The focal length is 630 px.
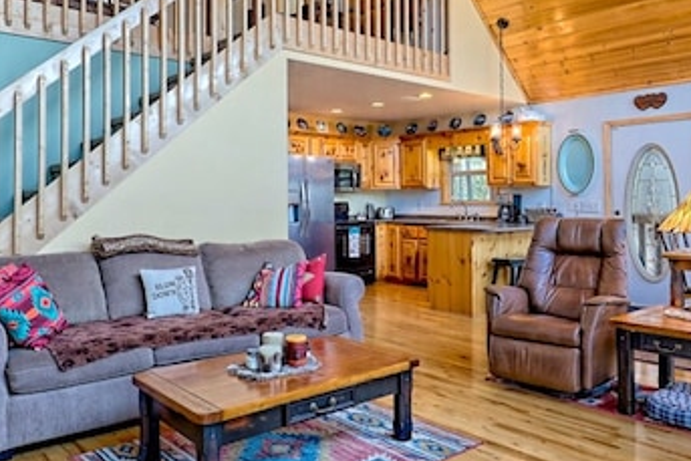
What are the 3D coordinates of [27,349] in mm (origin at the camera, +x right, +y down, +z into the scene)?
(-1624, 598, 3311)

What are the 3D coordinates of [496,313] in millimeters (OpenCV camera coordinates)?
(1004, 538, 4246)

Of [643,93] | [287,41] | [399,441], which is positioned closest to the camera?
[399,441]

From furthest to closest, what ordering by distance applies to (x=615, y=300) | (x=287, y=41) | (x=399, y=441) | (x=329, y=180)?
(x=329, y=180) > (x=287, y=41) > (x=615, y=300) > (x=399, y=441)

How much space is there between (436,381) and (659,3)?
12.7 ft

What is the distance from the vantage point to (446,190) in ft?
29.4

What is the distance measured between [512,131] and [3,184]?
191 inches

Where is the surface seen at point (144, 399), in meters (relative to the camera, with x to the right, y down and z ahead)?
(-0.94, 0.79, 3.05)

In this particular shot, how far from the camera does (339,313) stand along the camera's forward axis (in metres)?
4.42

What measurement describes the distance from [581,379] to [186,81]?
3.42 meters

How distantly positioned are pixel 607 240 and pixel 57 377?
340cm

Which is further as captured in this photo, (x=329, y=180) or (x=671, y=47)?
(x=329, y=180)

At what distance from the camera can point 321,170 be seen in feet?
26.2

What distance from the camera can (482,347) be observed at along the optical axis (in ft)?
17.2

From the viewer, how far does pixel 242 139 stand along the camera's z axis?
497cm

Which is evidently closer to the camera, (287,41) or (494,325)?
(494,325)

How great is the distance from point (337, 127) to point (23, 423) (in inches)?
265

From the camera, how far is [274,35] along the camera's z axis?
5.13 meters

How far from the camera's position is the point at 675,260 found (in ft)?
15.6

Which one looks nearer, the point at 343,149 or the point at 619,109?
the point at 619,109

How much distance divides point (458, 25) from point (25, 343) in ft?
17.0

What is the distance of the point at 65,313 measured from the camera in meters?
3.76

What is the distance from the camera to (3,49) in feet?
15.5
